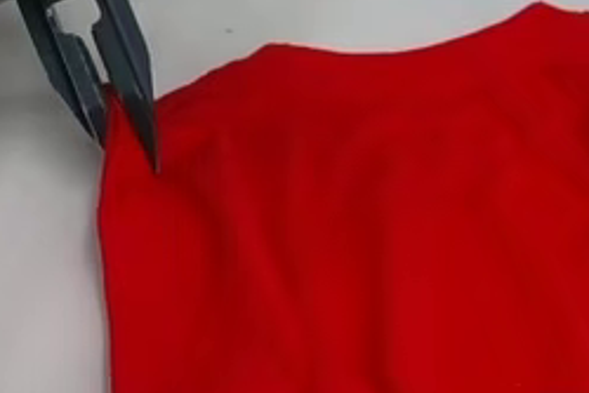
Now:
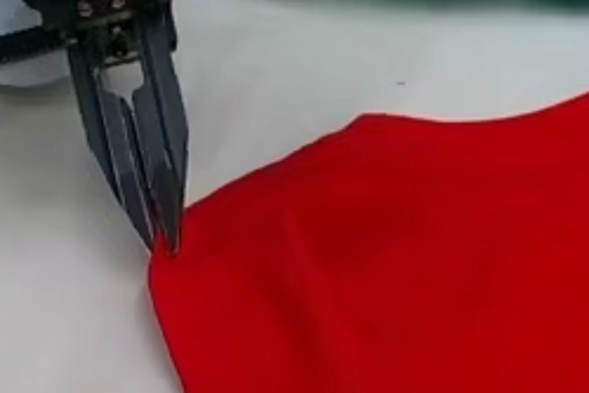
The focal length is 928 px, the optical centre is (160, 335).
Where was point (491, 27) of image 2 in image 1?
out of view
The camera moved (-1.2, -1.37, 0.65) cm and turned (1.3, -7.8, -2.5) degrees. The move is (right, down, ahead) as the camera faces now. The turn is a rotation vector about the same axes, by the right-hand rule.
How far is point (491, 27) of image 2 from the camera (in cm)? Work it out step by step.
In image 1: out of view, so can't triangulate
Depth by eye ≈ 39.8 cm
